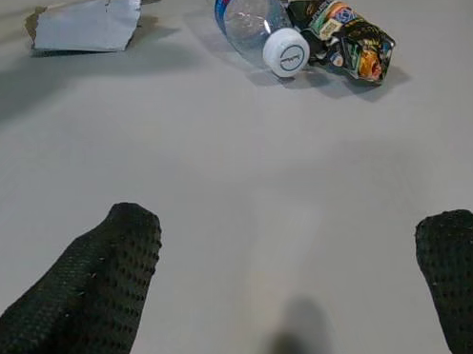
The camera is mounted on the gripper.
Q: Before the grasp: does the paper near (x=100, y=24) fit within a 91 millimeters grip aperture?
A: Yes.
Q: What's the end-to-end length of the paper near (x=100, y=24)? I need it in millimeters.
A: 86
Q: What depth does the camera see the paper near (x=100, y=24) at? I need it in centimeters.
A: 31.5
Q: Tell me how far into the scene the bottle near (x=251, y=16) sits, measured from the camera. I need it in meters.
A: 0.285
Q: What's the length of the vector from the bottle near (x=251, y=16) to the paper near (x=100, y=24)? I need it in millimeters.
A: 128
